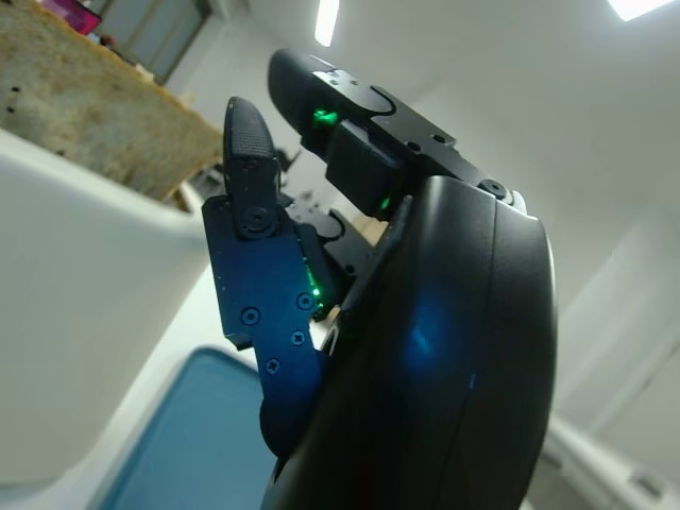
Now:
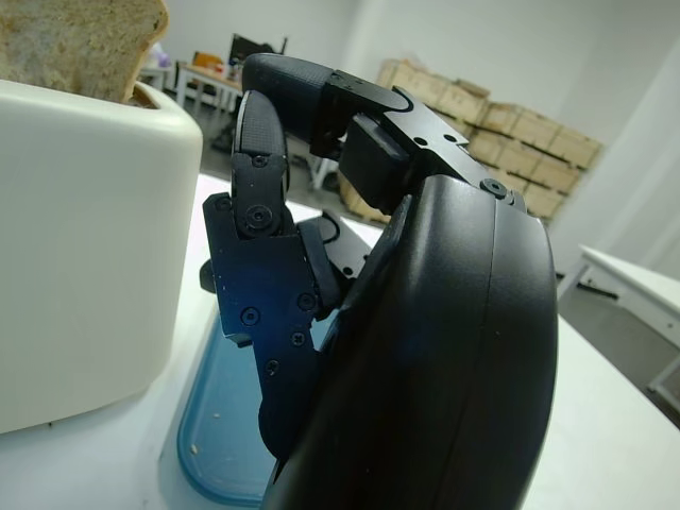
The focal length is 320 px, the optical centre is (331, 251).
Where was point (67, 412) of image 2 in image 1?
out of view
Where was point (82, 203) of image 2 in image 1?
[92, 280]
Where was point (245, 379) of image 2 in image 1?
[166, 493]
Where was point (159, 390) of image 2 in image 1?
[69, 483]
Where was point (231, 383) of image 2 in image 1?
[149, 493]
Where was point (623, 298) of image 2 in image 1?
[564, 467]
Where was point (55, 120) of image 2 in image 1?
[106, 210]
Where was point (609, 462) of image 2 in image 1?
out of view
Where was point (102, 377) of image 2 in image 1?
[20, 455]
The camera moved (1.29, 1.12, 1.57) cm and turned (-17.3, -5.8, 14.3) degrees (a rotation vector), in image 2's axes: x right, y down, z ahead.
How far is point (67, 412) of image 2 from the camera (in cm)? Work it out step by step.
In image 1: out of view, so can't triangulate
Depth by eye ≈ 16.1 cm
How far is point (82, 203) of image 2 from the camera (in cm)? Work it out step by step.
In image 1: (92, 280)
Lens distortion: small
With the camera's turn undone = (92, 280) rotated by (17.3, 5.8, -14.3) degrees = (142, 235)
Shift in x = 142 − 82 = 60 px
Pixels from centre = 142 − 331 = -189 px
Depth = (focal length × move right − pixels from centre × move ahead) / shift = (320 × 1.29 − (-189) × 1.57) / 60 = (412.8 − (-296.73)) / 60 = 709.53 / 60 = 11.8 cm
